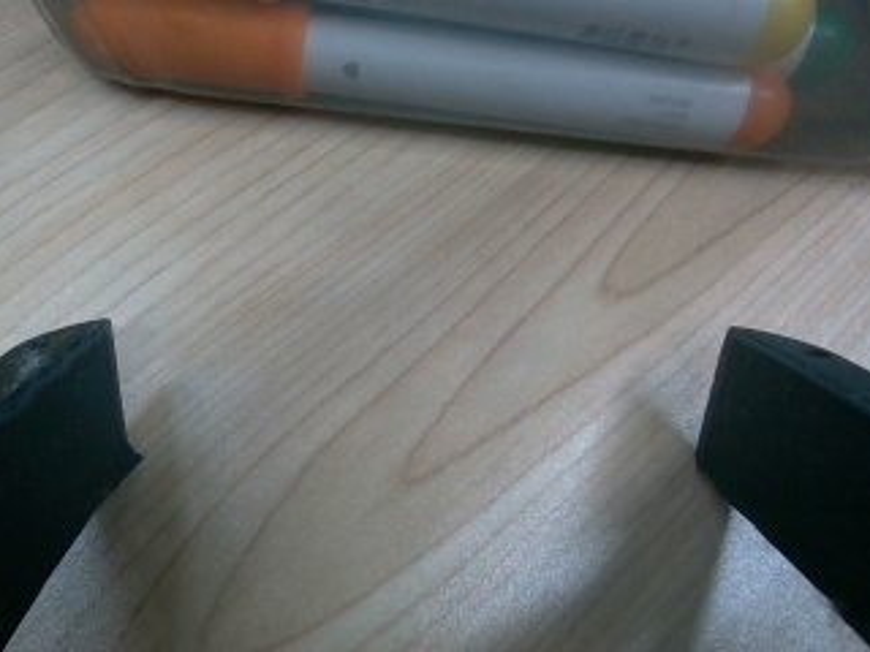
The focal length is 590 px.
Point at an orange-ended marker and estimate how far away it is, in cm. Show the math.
Location: (286, 50)
Endpoints: (71, 25), (788, 112)
Span in pixels = √((788 − 71)² + (112 − 25)²) = 722 px
Real span ≈ 14.0 cm
Distance from the camera = focal length × real span / span in pixels = 590 × 14.0 / 722 = 11.4 cm
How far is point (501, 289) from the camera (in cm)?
11.1
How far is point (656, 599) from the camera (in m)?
0.089
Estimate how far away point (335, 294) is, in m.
0.110
